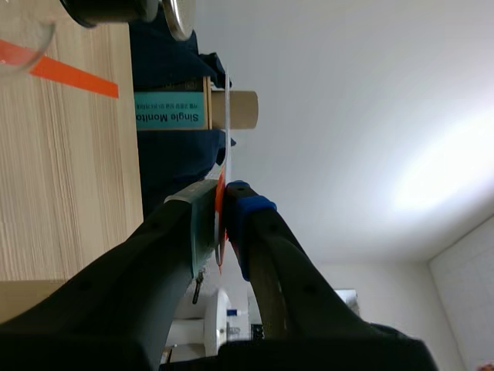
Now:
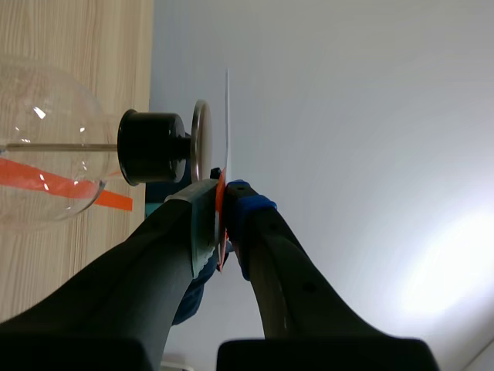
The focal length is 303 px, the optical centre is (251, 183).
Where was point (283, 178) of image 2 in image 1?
[287, 68]
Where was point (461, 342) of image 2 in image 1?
[446, 230]
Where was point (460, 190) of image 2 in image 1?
[481, 81]
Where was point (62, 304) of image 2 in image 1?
on the gripper
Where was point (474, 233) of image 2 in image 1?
[484, 129]
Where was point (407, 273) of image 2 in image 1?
[407, 168]
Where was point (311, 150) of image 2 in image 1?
[320, 32]
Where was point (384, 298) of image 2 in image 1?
[381, 192]
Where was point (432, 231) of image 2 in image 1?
[441, 126]
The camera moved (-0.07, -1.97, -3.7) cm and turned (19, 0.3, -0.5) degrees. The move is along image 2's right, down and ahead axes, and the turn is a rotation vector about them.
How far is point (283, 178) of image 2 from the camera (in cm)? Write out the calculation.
Match in image 1: (287, 68)
Lens distortion: small
Without the rotation = (287, 68) rotated by (-19, -0.3, 0.5) degrees = (284, 174)
Disparity in y = 174 − 178 = -4 px, too small to triangulate
Estimated depth ≈ 111.8 cm
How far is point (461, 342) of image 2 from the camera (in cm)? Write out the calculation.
Match in image 1: (446, 230)
Lens distortion: small
Without the rotation = (446, 230) rotated by (-19, -0.3, 0.5) degrees = (466, 344)
Disparity in x = 466 − 461 = 5 px, too small to triangulate
Estimated depth ≈ 180.5 cm
